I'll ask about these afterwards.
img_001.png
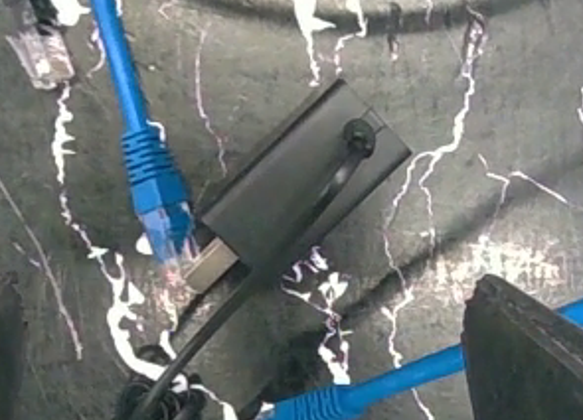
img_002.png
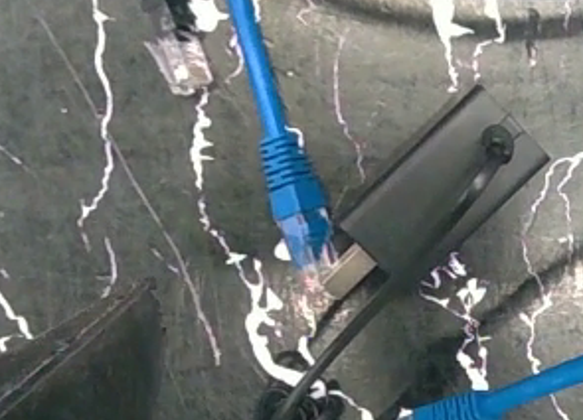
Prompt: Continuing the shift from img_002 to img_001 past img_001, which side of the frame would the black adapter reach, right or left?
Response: Left.

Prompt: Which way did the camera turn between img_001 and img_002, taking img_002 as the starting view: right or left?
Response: Right.

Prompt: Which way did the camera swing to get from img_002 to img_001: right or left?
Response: Right.

